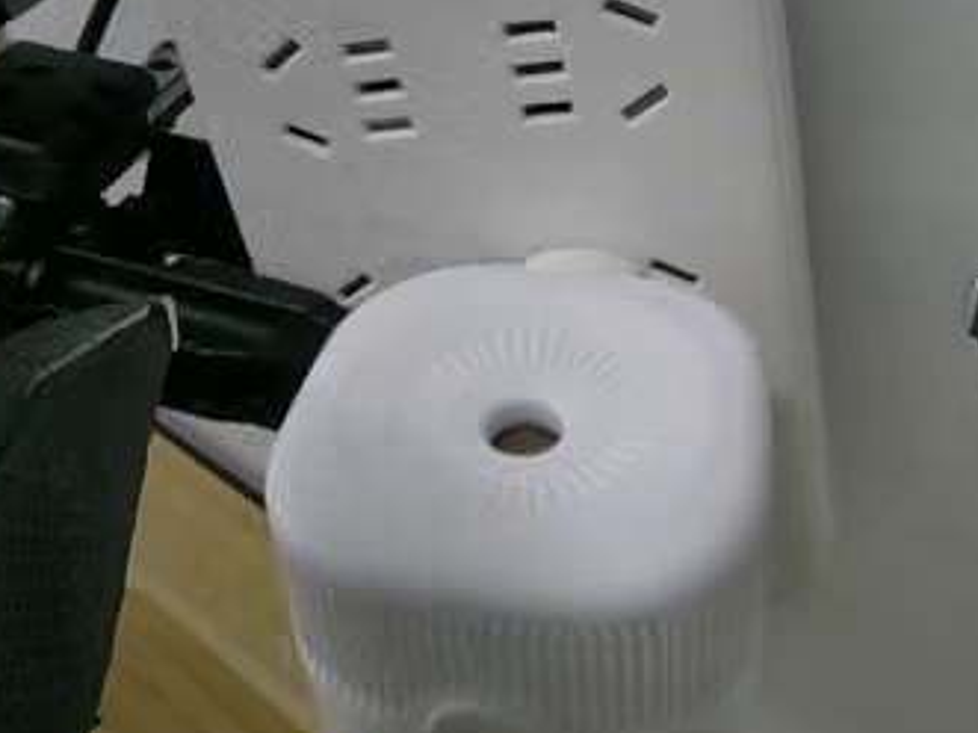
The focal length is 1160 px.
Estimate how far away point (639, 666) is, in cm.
11.0
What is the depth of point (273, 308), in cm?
17.5
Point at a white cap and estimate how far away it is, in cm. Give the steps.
Position in the image: (521, 459)
Edges: (274, 535), (760, 561)
Size in pixels = √((760 - 274)² + (561 - 535)²) = 487 px
Actual size ≈ 4.9 cm
Distance = focal length × actual size / size in pixels = 1160 × 4.9 / 487 = 11.7 cm
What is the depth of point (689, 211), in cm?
15.6
